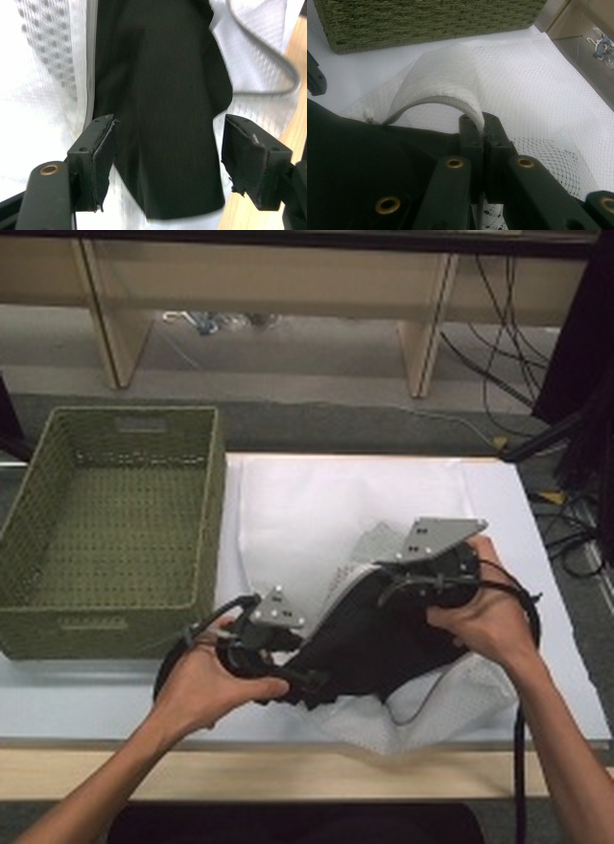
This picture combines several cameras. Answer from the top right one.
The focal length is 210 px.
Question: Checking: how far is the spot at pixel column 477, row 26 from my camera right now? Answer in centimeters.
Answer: Around 35.0 cm.

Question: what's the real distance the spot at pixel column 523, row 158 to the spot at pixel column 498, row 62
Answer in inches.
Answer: Around 11.6 in.

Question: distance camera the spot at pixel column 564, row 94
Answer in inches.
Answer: Around 13.8 in.

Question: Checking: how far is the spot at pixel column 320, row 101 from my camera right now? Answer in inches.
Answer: Around 9.2 in.

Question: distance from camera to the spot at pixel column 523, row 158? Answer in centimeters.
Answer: Around 7.2 cm.

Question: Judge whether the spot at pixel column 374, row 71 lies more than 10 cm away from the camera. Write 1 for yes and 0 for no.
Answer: 1

